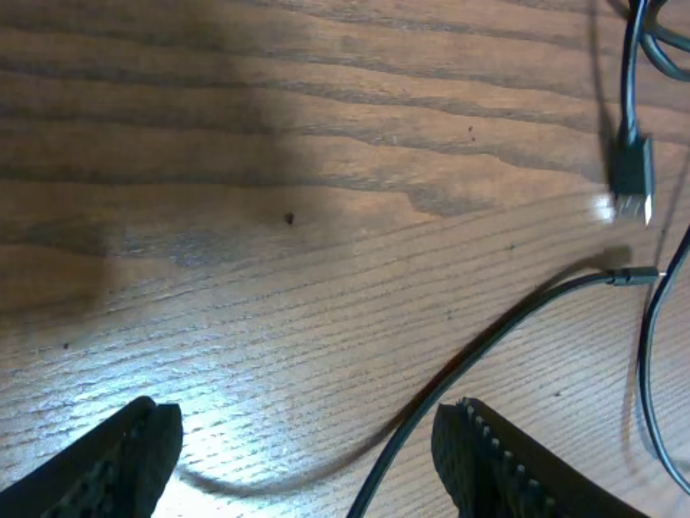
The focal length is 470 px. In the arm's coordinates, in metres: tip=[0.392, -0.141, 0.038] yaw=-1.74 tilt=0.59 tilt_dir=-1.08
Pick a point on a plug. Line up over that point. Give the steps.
Plug: pixel (631, 179)
Going straight down, the gripper lands at: (230, 358)
Gap right in the picture ≈ 0.184 m
Gap up in the picture ≈ 0.058 m
Picture right, in the arm's axes = (cos(yaw), sin(yaw)) = (cos(-1.74), sin(-1.74)) = (-0.168, -0.986)
Picture up, in the arm's axes = (-sin(yaw), cos(yaw)) = (0.986, -0.168)
Move = gap right × picture right + gap up × picture up = 0.184 × (-0.168, -0.986) + 0.058 × (0.986, -0.168) = (0.026, -0.191) m
Goal = tip + move = (0.392, -0.141) + (0.026, -0.191) = (0.418, -0.332) m
Length of the move = √(0.026² + (-0.191)²) = 0.193 m
Lined up to begin with (within 0.02 m)? 0.193 ≥ 0.02, so no
